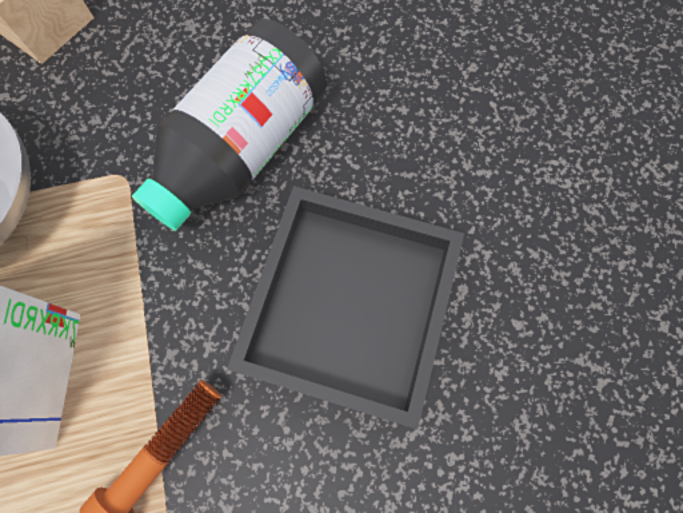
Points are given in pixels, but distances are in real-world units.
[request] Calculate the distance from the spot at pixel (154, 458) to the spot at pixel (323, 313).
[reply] 116 millimetres.
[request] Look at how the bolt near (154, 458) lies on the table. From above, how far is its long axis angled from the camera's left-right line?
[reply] 52 deg.
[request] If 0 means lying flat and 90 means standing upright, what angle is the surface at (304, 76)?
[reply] 56 deg.
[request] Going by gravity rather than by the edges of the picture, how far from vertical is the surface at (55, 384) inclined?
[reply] 0 deg.
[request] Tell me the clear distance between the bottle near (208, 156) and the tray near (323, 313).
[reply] 22 millimetres.
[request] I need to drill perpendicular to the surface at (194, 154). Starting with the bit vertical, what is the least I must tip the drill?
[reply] 37 deg.
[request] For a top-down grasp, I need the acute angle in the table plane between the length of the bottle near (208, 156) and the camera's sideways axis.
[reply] 55 deg.
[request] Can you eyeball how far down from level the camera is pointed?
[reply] 73 deg.
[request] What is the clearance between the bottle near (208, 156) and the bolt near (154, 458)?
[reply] 85 millimetres.
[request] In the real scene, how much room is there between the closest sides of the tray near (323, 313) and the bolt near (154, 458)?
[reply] 13 millimetres.
